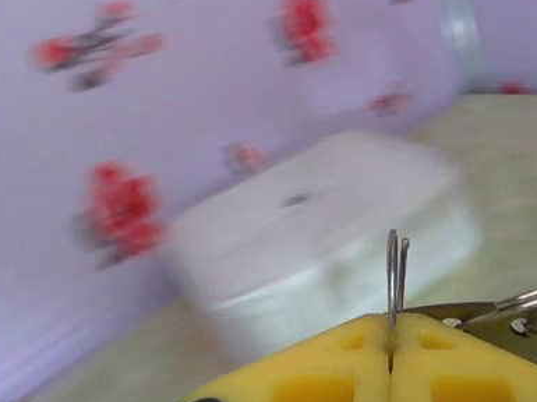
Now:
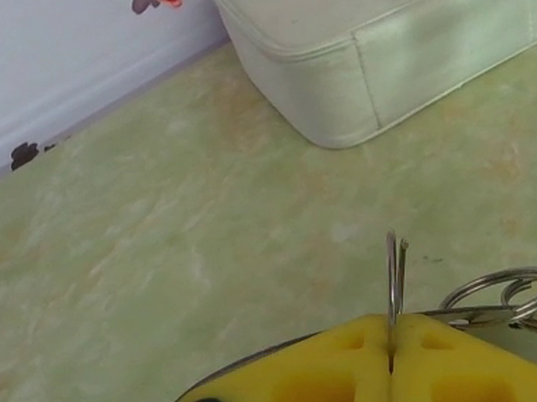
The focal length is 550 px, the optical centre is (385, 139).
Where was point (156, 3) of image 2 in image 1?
[128, 257]
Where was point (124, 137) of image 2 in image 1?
[86, 393]
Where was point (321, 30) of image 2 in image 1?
[253, 279]
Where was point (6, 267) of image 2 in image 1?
out of view
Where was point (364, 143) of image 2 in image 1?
hidden
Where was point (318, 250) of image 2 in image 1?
out of view
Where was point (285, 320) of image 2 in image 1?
out of view
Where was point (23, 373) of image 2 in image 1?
out of view
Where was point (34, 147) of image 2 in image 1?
out of view
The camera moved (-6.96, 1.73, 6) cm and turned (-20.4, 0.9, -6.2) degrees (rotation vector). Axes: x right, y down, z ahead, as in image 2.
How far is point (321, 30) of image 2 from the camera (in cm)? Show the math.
Match in image 1: (253, 279)
Lens distortion: small
Without the rotation = (253, 279) rotated by (20.4, -0.9, 6.2) degrees = (243, 65)
Disparity in x = 243 - 321 = -78 px
Pixels from centre = 243 - 385 = -142 px
Depth = (focal length · move right - pixels from centre · move ahead) / disparity = (550 · (-6.96) - (-142) · 6) / (-78) = (-3828 - (-852)) / (-78) = -2976 / (-78) = 38.2 cm
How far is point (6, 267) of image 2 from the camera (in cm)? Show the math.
Match in image 1: out of view, so can't triangulate
Depth by eye ≈ 40.4 cm
